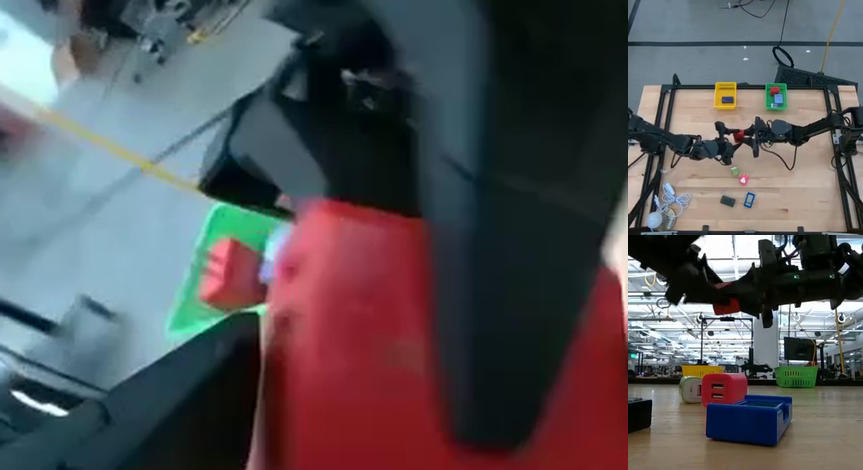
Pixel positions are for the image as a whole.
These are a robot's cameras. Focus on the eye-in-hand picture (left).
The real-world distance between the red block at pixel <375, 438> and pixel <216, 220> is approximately 43 cm.
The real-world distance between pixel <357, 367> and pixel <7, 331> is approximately 383 cm.
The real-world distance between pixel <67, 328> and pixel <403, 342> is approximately 348 cm.
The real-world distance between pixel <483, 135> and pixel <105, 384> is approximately 299 cm.
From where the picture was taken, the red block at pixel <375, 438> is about 9 cm away.
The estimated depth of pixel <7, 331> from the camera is 356 cm.
